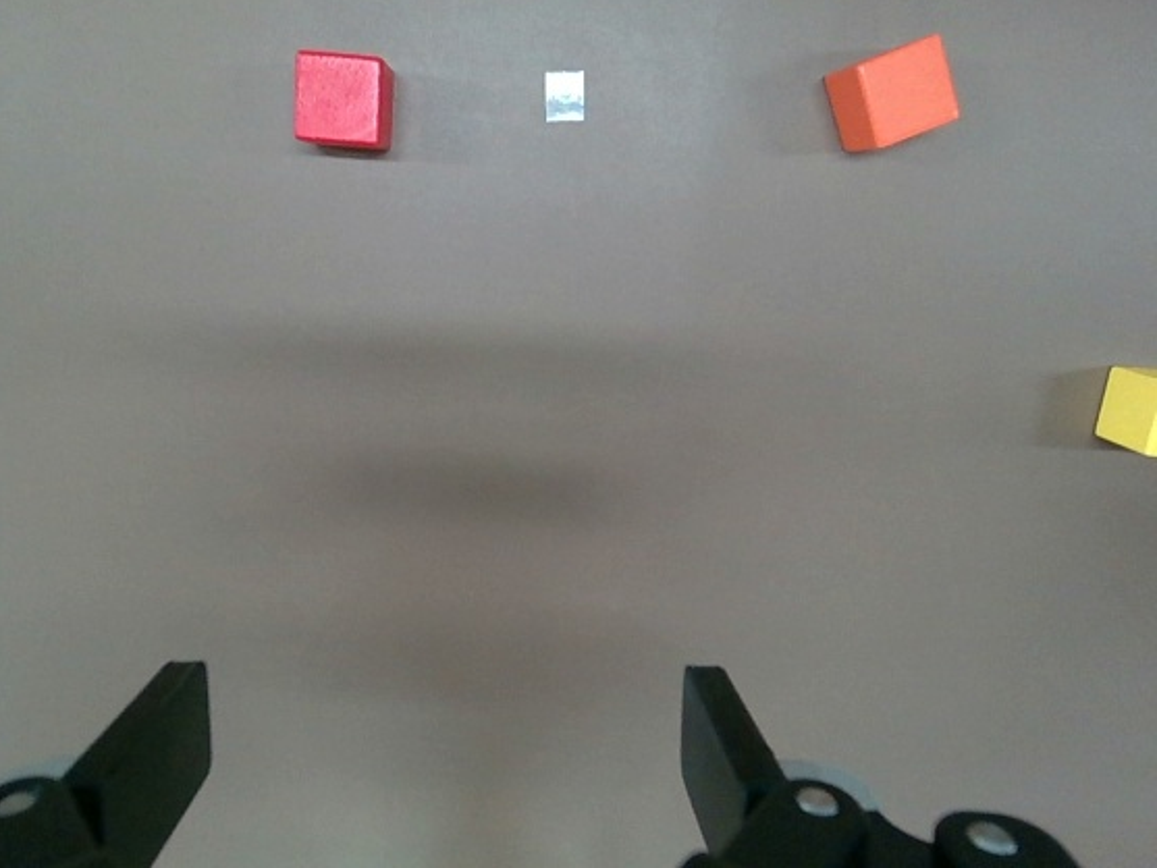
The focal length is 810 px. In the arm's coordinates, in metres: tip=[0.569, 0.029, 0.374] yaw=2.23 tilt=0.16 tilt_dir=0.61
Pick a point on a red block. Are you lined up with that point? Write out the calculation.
Red block: at (341, 90)
Where the gripper would land: (486, 330)
Gap right in the picture ≈ -0.079 m
Gap up in the picture ≈ 0.147 m
Picture right, in the arm's axes = (cos(yaw), sin(yaw)) = (cos(2.23), sin(2.23)) = (-0.612, 0.790)
Picture up, in the arm's axes = (-sin(yaw), cos(yaw)) = (-0.790, -0.612)
Move = gap right × picture right + gap up × picture up = -0.079 × (-0.612, 0.790) + 0.147 × (-0.790, -0.612) = (-0.068, -0.152) m
Goal = tip + move = (0.569, 0.029) + (-0.068, -0.152) = (0.501, -0.123) m
Length of the move = √((-0.068)² + (-0.152)²) = 0.167 m
Lined up (within 0.02 m)? 0.167 ≥ 0.02, so no
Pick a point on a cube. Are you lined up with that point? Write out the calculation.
Cube: at (892, 98)
Where the gripper would land: (486, 330)
Gap right in the picture ≈ 0.233 m
Gap up in the picture ≈ 0.139 m
Picture right, in the arm's axes = (cos(yaw), sin(yaw)) = (cos(2.23), sin(2.23)) = (-0.612, 0.790)
Picture up, in the arm's axes = (-sin(yaw), cos(yaw)) = (-0.790, -0.612)
Move = gap right × picture right + gap up × picture up = 0.233 × (-0.612, 0.790) + 0.139 × (-0.790, -0.612) = (-0.252, 0.099) m
Goal = tip + move = (0.569, 0.029) + (-0.252, 0.099) = (0.317, 0.128) m
Length of the move = √((-0.252)² + 0.099²) = 0.271 m
Lined up (within 0.02 m)? 0.271 ≥ 0.02, so no
